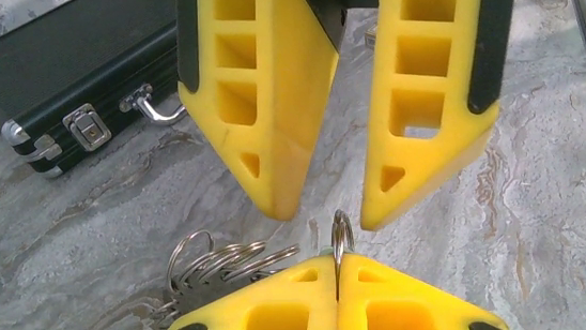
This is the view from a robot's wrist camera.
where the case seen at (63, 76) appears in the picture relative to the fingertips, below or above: above
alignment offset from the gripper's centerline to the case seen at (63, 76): left by 243 mm / down by 52 mm
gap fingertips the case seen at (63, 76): 376 mm
